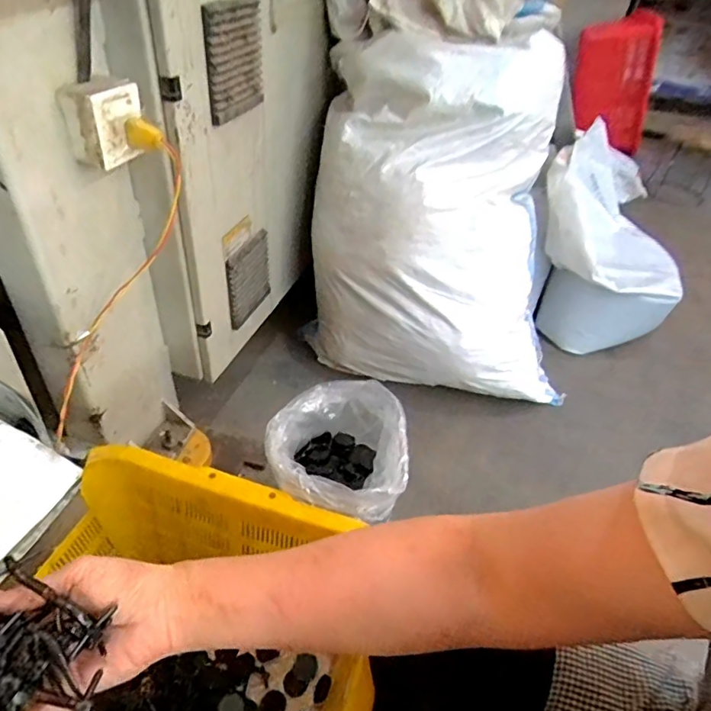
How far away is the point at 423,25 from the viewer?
88.8 centimetres

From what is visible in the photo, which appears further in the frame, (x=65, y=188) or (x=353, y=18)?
(x=353, y=18)

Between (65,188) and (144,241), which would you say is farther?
(144,241)

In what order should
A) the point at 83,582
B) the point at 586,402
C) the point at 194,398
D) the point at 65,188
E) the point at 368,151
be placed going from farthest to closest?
1. the point at 586,402
2. the point at 194,398
3. the point at 368,151
4. the point at 65,188
5. the point at 83,582

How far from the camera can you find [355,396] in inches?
28.97

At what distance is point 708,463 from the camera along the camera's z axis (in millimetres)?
240

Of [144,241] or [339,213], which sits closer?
[144,241]

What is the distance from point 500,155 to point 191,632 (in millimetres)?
873

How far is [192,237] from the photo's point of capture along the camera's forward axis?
789mm

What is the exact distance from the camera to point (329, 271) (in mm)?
1069

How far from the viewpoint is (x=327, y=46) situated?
40.05 inches

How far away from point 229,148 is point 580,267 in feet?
2.743

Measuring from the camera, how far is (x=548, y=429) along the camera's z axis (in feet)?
3.706

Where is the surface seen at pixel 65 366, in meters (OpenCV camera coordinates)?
(-0.404, 0.015, 0.724)

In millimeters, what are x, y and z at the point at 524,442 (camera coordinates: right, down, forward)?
(355, 184, 1090)

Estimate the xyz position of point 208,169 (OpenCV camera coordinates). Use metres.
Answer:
(-0.218, -0.275, 0.769)

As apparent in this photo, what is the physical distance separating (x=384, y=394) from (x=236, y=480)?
0.224m

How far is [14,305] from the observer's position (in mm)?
675

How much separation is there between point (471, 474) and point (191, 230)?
0.679m

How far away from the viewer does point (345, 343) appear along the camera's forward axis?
1.104m

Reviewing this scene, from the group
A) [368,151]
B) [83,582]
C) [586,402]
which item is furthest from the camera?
[586,402]

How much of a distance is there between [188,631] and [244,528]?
0.325 meters

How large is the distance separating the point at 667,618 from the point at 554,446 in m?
0.897
